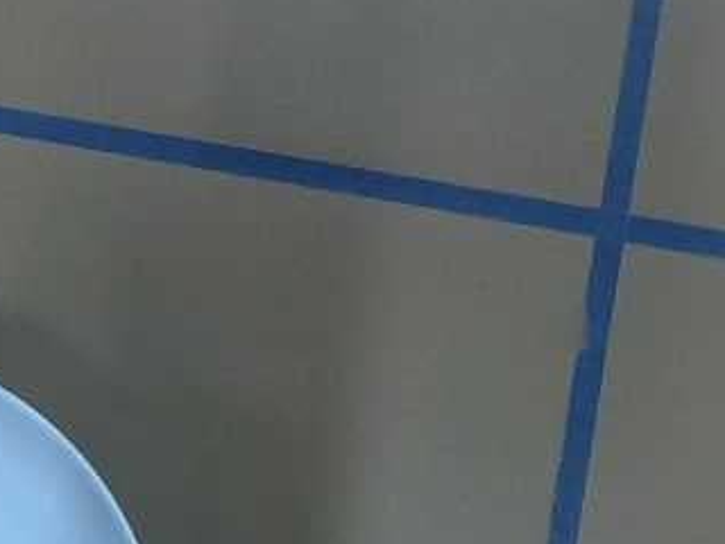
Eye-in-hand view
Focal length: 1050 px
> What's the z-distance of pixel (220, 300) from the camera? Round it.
38 centimeters, roughly.
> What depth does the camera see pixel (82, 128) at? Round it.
About 38 centimeters from the camera.
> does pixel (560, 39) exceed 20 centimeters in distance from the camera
yes
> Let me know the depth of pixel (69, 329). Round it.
Around 38 centimeters.
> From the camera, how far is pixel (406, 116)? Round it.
Estimated at 37 centimeters.
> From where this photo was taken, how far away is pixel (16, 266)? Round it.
38 centimeters, roughly.
